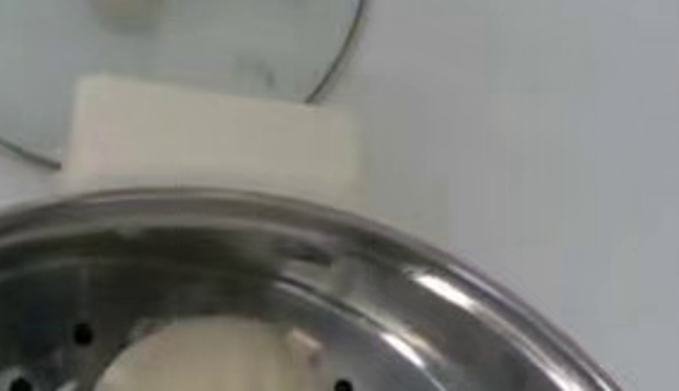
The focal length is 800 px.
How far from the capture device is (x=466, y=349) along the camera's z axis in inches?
9.74

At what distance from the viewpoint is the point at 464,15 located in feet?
1.627

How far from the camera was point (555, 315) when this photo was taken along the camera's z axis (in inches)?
18.69

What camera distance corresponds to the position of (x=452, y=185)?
0.469 metres

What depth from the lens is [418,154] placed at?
0.466m

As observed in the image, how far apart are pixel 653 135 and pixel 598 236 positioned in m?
0.076

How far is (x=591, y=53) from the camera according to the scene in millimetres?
523

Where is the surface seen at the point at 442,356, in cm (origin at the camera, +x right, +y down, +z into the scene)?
(3.0, 4.9, 25.0)

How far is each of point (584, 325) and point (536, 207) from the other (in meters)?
0.072

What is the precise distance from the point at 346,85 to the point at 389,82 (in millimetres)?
27

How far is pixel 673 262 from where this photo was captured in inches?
20.15

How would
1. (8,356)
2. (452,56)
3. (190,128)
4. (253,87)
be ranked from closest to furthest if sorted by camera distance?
(8,356) → (190,128) → (253,87) → (452,56)

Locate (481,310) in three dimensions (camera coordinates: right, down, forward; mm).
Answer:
(40, 34, 242)

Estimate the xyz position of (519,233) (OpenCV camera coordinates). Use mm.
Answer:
(99, 23, 479)

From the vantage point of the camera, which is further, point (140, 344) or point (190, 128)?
point (190, 128)

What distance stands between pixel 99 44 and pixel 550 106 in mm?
267

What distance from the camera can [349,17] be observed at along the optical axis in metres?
0.456

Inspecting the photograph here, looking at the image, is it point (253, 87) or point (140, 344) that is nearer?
point (140, 344)

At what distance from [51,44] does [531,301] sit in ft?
0.979

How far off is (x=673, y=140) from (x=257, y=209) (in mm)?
372

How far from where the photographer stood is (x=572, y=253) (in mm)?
489

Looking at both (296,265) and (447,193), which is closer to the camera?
(296,265)

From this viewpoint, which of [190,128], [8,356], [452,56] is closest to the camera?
[8,356]
